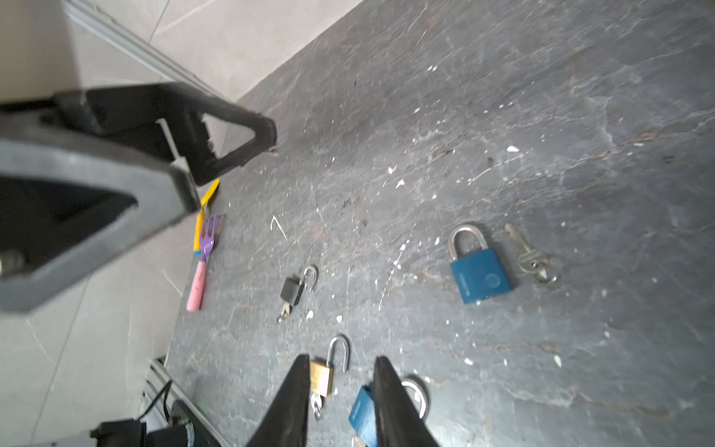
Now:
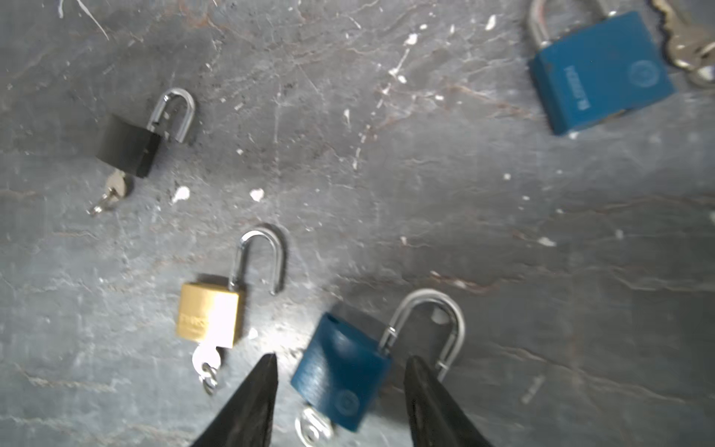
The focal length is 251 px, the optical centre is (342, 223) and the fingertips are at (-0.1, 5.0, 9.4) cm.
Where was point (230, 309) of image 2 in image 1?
[326, 376]
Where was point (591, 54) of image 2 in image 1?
[470, 268]
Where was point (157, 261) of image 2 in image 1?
[299, 347]
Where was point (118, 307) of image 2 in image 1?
[283, 368]
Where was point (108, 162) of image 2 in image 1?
[284, 299]
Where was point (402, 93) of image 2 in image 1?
[399, 273]
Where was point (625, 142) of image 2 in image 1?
[504, 309]
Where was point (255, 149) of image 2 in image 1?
[339, 296]
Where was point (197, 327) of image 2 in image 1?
[313, 383]
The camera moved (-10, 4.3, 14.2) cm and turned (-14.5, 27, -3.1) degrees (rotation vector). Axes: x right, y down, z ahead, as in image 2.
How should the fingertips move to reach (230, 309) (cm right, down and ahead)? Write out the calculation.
In image 1: (326, 376)
Lens distortion: small
With the camera's turn undone = (326, 376) rotated by (14.5, -27, 3.1) degrees = (196, 310)
Parallax in x = 196 - 230 = -34 px
Pixels from centre = 196 - 342 = -146 px
Depth = (focal length * move right - pixels from centre * move ahead) / parallax = (251 * (-10) - (-146) * 14.2) / (-34) = (-2510 - (-2073.2)) / (-34) = -436.8 / (-34) = 12.8 cm
Right of the camera ~ -5.7 cm
Down from the camera ~ 4.1 cm
Offset = (right, down, depth) - fingertips = (-5.7, 4.1, 12.8) - (-0.1, 5.0, 9.4) = (-5.6, -0.9, 3.4) cm
Is that point where the fingertips would close? no
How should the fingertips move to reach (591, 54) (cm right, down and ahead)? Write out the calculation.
In image 1: (470, 268)
Lens distortion: small
With the camera's turn undone = (470, 268) rotated by (14.5, -27, 3.1) degrees = (340, 205)
Parallax in x = 340 - 591 = -251 px
Pixels from centre = 340 - 342 = -2 px
Depth = (focal length * move right - pixels from centre * move ahead) / parallax = (251 * (-10) - (-2) * 14.2) / (-251) = (-2510 - (-28.4)) / (-251) = -2481.6 / (-251) = 9.9 cm
Right of the camera ~ 9.9 cm
Down from the camera ~ -6.2 cm
Offset = (right, down, depth) - fingertips = (9.9, -6.2, 9.9) - (-0.1, 5.0, 9.4) = (10.0, -11.2, 0.5) cm
Is that point where the fingertips would close? no
